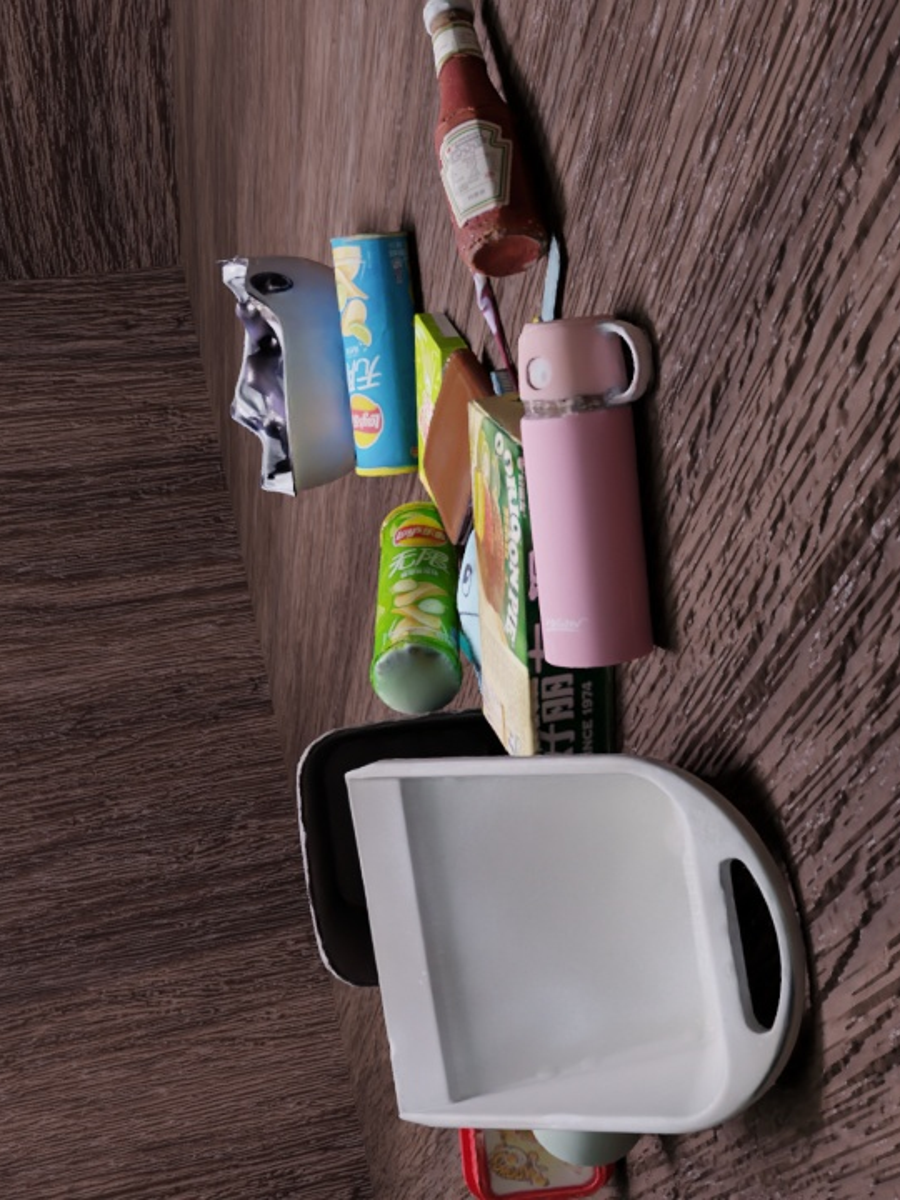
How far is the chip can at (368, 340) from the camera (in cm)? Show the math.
Edge pixels: (368, 234), (394, 476)
Actual size across the line of sight ≈ 21.8 cm
Size in pixels = √((394 − 368)² + (476 − 234)²) = 243 px
Focal length ≈ 1530 px
Depth = focal length × actual size / size in pixels = 1530 × 21.8 / 243 = 137.3 cm
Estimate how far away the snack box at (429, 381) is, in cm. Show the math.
Edge pixels: (426, 312), (428, 492)
Actual size across the line of sight ≈ 15.0 cm
Size in pixels = √((428 − 426)² + (492 − 312)²) = 180 px
Depth = focal length × actual size / size in pixels = 1530 × 15.0 / 180 = 127.5 cm
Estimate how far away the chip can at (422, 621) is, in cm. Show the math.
Edge pixels: (417, 500), (415, 715)
Actual size across the line of sight ≈ 17.5 cm
Size in pixels = √((417 − 415)² + (715 − 500)²) = 215 px
Depth = focal length × actual size / size in pixels = 1530 × 17.5 / 215 = 124.5 cm
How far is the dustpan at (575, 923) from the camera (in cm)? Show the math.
Edge pixels: (373, 944), (804, 944)
Actual size across the line of sight ≈ 23.9 cm
Size in pixels = 804 − 373 = 431 px
Depth = focal length × actual size / size in pixels = 1530 × 23.9 / 431 = 84.8 cm
